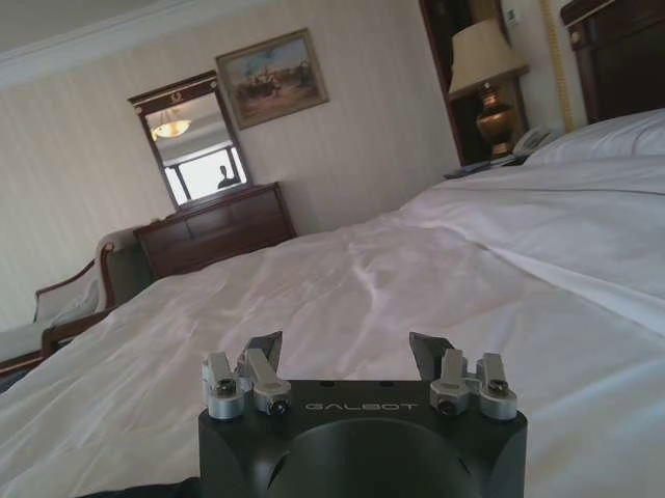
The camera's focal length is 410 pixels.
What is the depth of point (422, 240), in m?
0.941
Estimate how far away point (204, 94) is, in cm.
334.9
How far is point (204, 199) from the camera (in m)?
3.498
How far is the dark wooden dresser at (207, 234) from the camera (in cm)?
315.2
